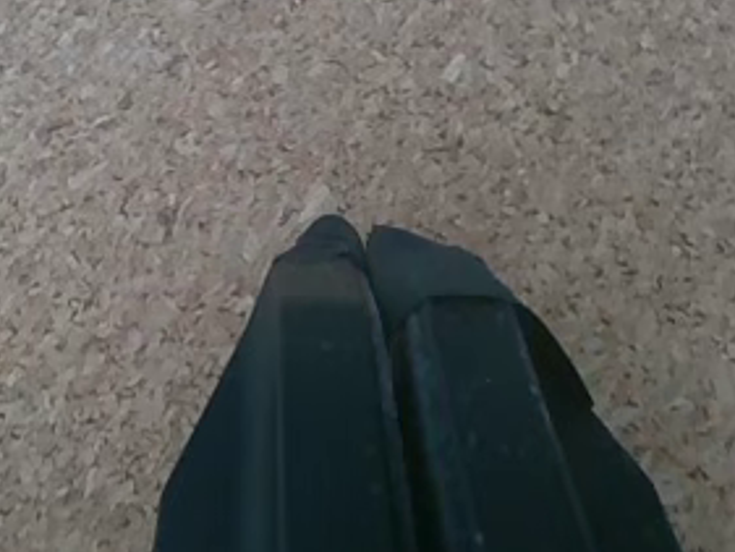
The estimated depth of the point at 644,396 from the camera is 10 centimetres.
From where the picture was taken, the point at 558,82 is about 12 centimetres away.
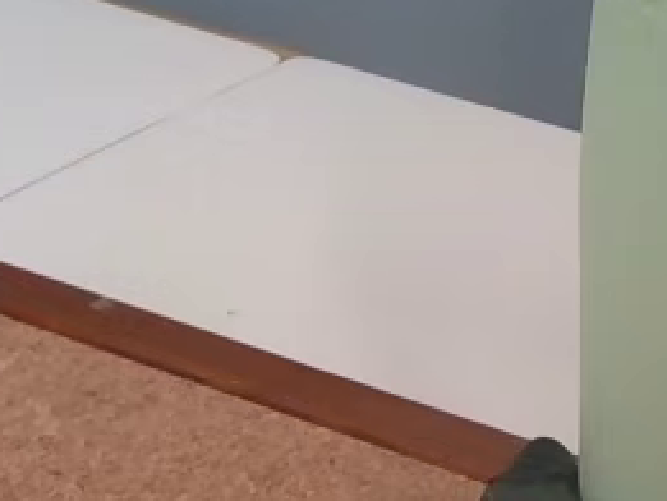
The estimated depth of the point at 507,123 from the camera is 46 centimetres.
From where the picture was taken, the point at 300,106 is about 45 centimetres away.
